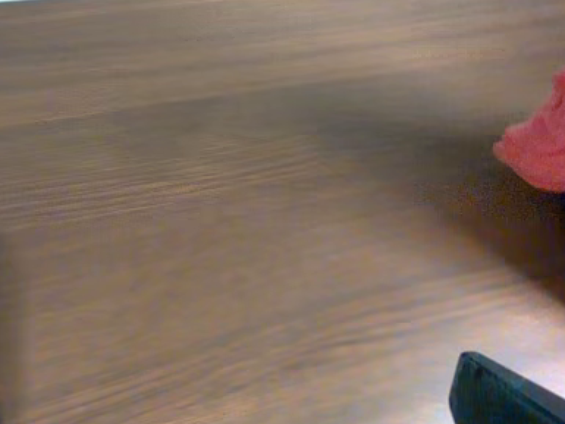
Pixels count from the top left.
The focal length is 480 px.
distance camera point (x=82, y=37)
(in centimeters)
roughly 46.3 centimeters
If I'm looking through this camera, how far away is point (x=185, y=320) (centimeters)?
roughly 38.9 centimeters
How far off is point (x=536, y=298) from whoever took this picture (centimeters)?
roughly 49.2 centimeters
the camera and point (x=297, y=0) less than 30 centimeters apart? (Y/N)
N
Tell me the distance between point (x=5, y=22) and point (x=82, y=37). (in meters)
roughly 0.078 meters
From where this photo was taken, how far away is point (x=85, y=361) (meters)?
roughly 0.355 meters
